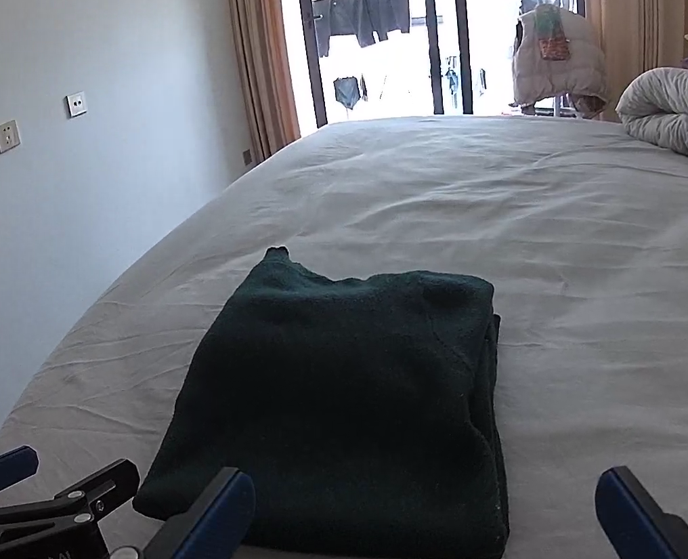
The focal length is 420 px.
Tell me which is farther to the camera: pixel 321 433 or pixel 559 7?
pixel 559 7

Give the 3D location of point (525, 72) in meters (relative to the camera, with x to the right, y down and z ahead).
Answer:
(0.953, -1.226, 1.998)

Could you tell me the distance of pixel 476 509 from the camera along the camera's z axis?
18.2 centimetres

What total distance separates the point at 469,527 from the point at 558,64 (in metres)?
2.500

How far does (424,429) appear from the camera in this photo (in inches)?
8.68

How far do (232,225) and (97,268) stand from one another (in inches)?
39.11

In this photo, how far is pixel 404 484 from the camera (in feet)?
0.665

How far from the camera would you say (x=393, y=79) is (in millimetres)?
2679

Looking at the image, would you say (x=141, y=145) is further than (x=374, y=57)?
No

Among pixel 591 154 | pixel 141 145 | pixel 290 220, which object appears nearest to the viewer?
pixel 290 220

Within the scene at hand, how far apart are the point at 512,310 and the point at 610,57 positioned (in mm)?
2610

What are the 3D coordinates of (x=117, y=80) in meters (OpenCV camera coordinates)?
(-0.940, -0.823, 1.352)

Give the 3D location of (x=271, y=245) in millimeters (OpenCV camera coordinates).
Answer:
(-105, -50, 598)

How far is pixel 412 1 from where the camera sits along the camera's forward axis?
7.710 ft

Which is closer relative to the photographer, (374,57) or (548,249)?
(548,249)

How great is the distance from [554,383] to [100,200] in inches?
62.65

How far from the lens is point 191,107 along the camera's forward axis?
1871 mm

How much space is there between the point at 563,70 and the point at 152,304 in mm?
2402

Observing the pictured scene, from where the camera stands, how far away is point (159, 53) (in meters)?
1.575

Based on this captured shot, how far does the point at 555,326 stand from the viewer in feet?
1.105

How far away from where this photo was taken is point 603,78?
192.4cm

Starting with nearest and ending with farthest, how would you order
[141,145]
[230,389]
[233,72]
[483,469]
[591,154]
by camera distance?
[483,469], [230,389], [591,154], [141,145], [233,72]

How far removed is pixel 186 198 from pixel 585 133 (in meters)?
1.740
